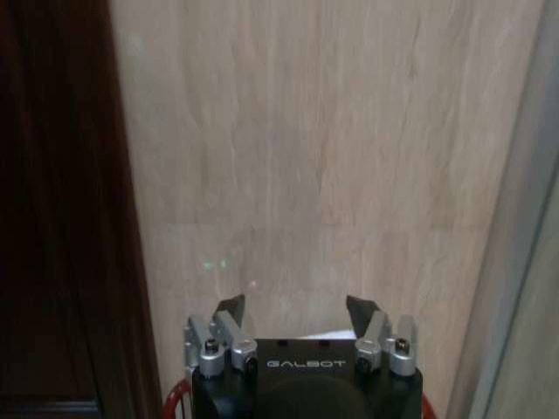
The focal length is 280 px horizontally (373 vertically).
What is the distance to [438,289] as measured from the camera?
42.2cm

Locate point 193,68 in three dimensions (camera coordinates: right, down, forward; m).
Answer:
(-0.109, -0.132, 0.339)

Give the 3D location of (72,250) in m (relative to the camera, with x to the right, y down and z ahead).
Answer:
(-0.390, 0.051, 0.513)

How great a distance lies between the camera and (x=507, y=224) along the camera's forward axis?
366 millimetres

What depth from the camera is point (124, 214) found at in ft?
1.194

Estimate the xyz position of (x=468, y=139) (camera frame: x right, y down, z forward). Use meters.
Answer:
(0.239, -0.073, 0.365)

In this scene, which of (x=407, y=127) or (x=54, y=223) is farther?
(x=54, y=223)

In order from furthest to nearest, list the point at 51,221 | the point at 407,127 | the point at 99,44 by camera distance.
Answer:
the point at 51,221
the point at 407,127
the point at 99,44

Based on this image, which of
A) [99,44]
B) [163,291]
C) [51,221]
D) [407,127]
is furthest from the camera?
[51,221]

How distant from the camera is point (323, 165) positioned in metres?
0.373

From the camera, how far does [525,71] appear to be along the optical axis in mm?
342

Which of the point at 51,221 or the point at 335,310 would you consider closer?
the point at 335,310

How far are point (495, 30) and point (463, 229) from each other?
0.190 m

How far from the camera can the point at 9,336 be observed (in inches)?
22.71

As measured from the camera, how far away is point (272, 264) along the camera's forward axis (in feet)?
1.354

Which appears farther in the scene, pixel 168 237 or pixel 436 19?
pixel 168 237

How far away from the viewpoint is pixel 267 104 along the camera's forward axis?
13.86 inches

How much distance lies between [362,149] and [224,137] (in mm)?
179

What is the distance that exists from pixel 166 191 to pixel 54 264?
1.047 feet

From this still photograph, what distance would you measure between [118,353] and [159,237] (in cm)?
15.7

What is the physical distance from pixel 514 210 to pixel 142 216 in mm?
490

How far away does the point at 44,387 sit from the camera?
0.617 meters

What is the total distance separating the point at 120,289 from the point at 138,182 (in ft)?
0.389
